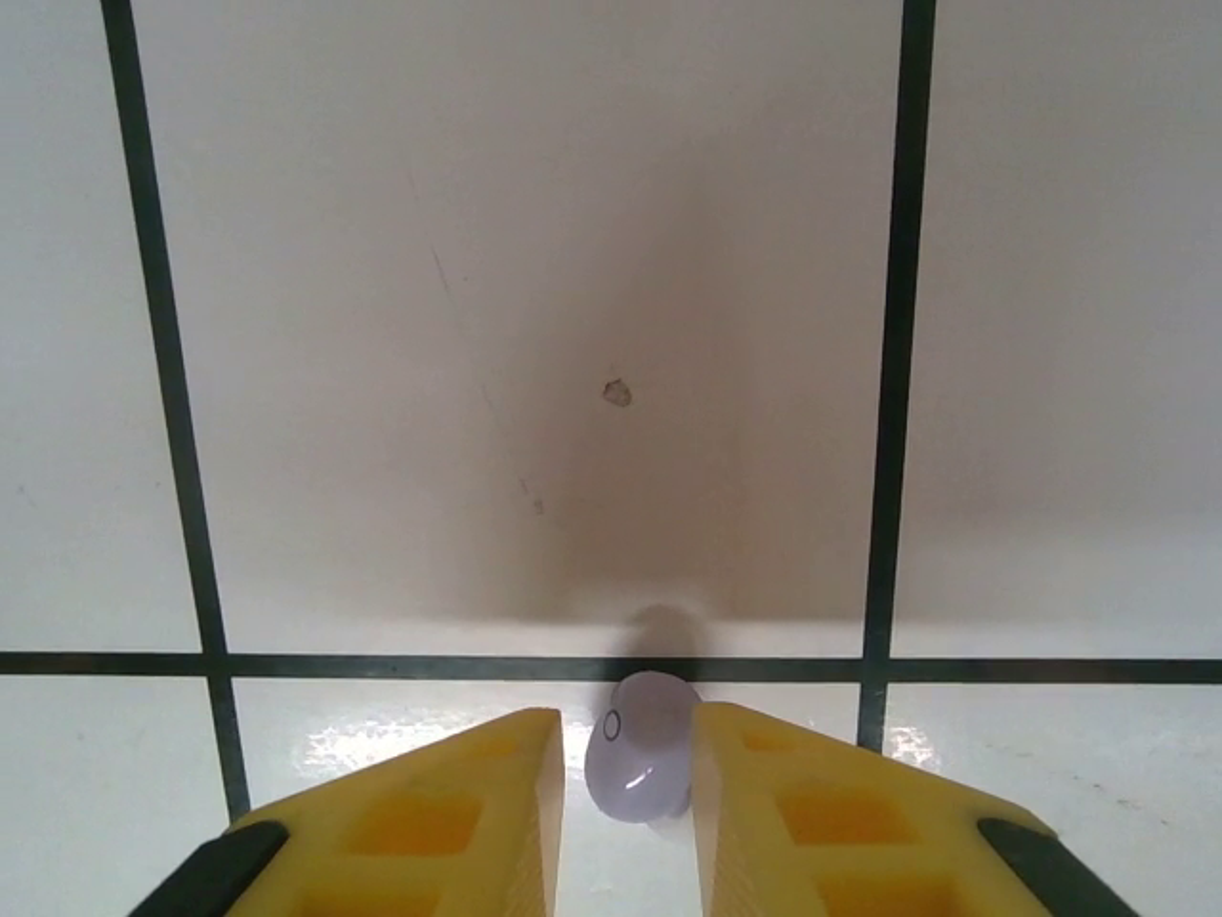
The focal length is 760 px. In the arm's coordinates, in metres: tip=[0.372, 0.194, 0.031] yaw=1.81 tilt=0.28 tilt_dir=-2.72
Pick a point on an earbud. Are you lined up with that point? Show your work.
Earbud: pixel (638, 755)
Spot straight below the gripper: (630, 703)
Error right in the image ≈ 0.001 m
Error up in the image ≈ -0.006 m
Image right, in the arm's axes = (cos(yaw), sin(yaw)) = (cos(1.81), sin(1.81)) = (-0.237, 0.972)
Image up, in the arm's axes = (-sin(yaw), cos(yaw)) = (-0.972, -0.237)
Move = error right × image right + error up × image up = 0.001 × (-0.237, 0.972) + (-0.006) × (-0.972, -0.237) = (0.006, 0.002) m
Goal = tip + move = (0.372, 0.194) + (0.006, 0.002) = (0.378, 0.196) m
Distance to move = √(0.006² + 0.002²) = 0.006 m
Lined up (within 0.02 m)? 0.006 < 0.02, so yes
